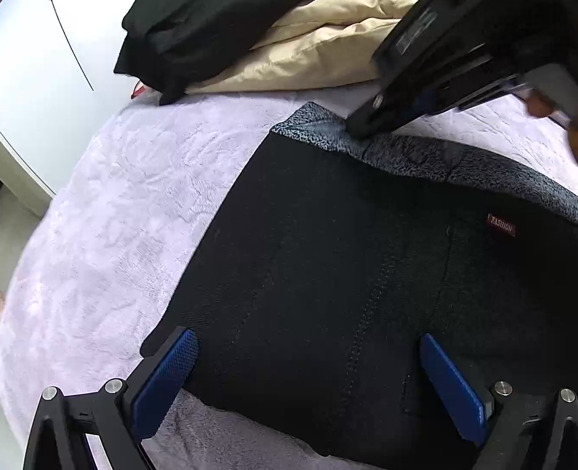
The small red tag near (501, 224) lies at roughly 10.4 cm from the camera.
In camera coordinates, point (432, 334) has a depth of 9.2 cm.
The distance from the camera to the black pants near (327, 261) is 11.9 cm.
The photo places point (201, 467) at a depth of 8.5 cm.
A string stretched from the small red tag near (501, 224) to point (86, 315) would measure 25.1 cm.
